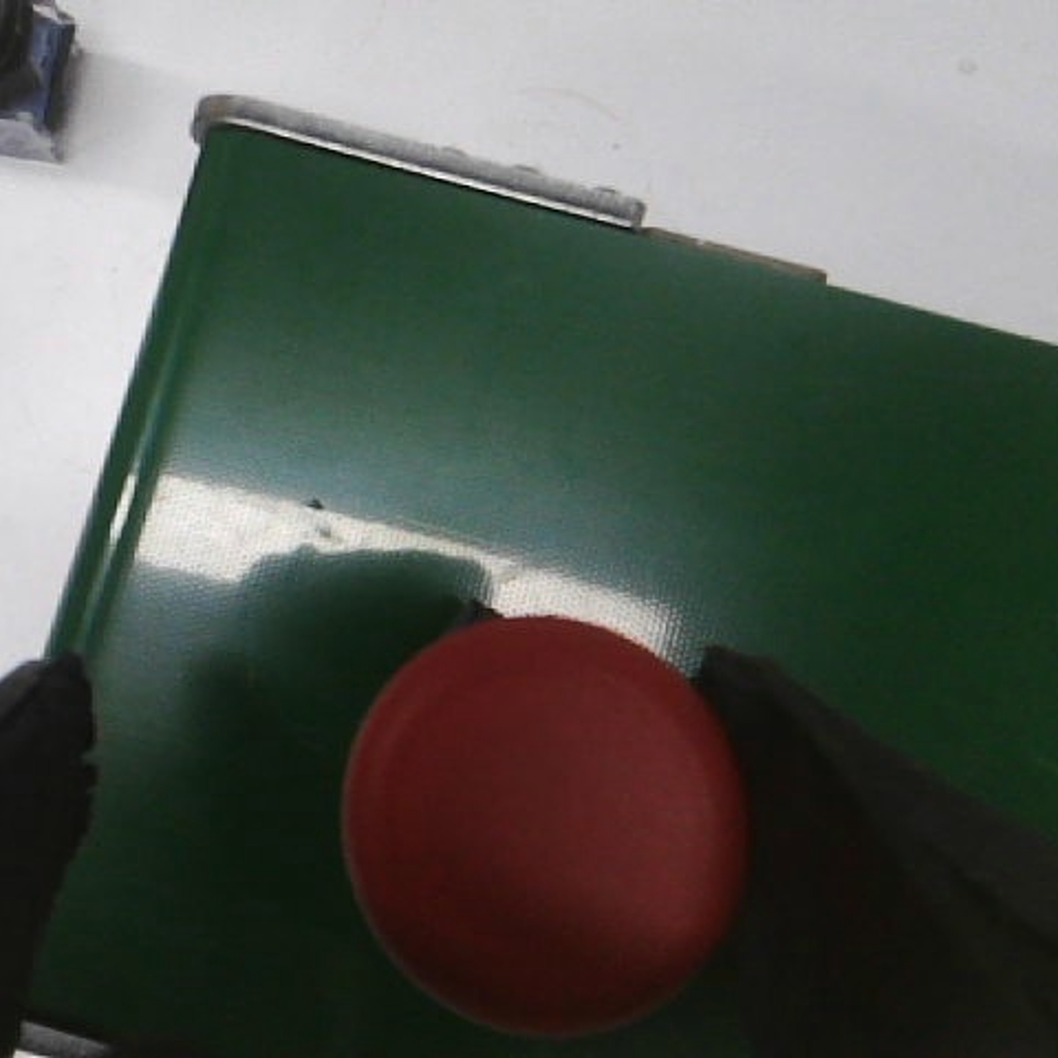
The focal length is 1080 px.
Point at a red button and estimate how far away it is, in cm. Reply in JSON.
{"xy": [545, 821], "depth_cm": 10.7}
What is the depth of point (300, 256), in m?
0.186
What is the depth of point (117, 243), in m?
0.257
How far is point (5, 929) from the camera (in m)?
0.103
